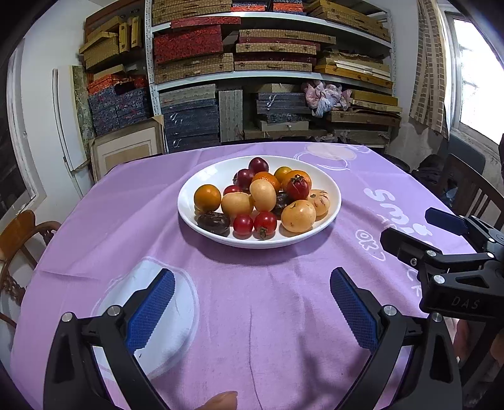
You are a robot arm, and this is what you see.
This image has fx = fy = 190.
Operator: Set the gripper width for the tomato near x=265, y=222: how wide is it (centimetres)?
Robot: 3.1 centimetres
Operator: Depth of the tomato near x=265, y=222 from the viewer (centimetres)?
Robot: 23.8 centimetres
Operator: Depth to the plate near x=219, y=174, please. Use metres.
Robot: 0.373 metres
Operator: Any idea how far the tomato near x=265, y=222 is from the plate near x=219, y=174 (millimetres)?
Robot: 181 millimetres
